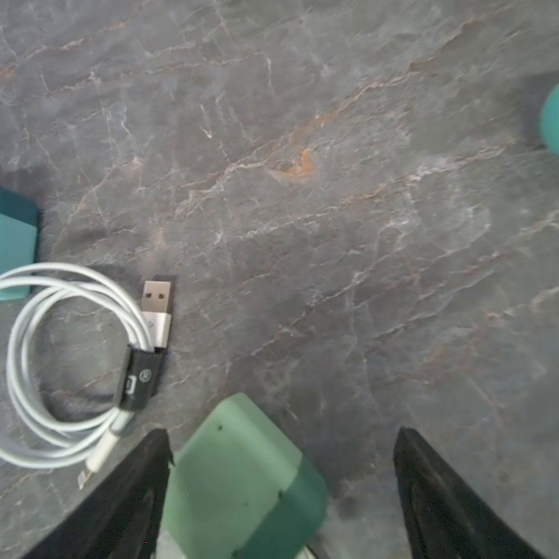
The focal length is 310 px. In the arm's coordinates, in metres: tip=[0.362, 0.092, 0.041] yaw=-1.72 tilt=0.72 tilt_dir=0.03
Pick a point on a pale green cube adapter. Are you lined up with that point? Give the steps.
Pale green cube adapter: pixel (242, 474)
Where the gripper would land if lowered vertically: (284, 444)
Gap right in the image ≈ -0.013 m
Gap up in the image ≈ -0.008 m
Image right, in the arm's axes = (cos(yaw), sin(yaw)) = (cos(-1.72), sin(-1.72)) = (-0.149, -0.989)
Image up, in the arm's axes = (-sin(yaw), cos(yaw)) = (0.989, -0.149)
Move = gap right × image right + gap up × image up = -0.013 × (-0.149, -0.989) + (-0.008) × (0.989, -0.149) = (-0.006, 0.014) m
Goal = tip + move = (0.362, 0.092) + (-0.006, 0.014) = (0.356, 0.106) m
Length of the move = √((-0.006)² + 0.014²) = 0.015 m
Lined up (within 0.02 m)? 0.015 < 0.02, so yes
